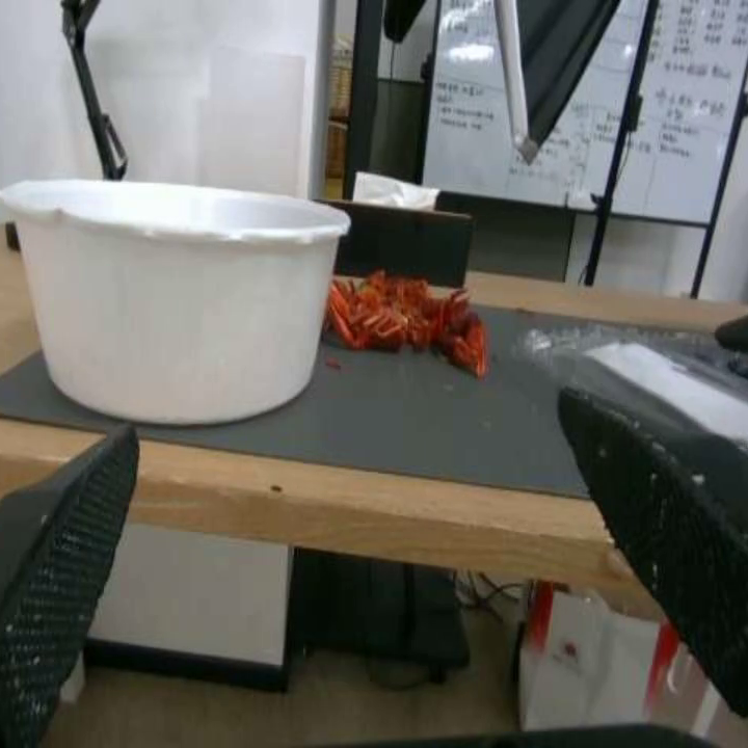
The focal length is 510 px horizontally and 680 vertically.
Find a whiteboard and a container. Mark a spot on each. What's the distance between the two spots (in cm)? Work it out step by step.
Whiteboard: at (703, 37), depth ≈ 224.5 cm
Container: at (180, 297), depth ≈ 26.3 cm
Offset in the image plane ≈ 216.8 cm
Depth offset = 224.5 - 26.3 = 198.2 cm
Straight-line distance = √(offset in the image plane² + depth offset²) = √(216.8² + 198.2²) = 293.7 cm
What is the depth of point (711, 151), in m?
2.366
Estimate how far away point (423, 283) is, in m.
0.564
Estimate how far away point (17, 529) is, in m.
0.081
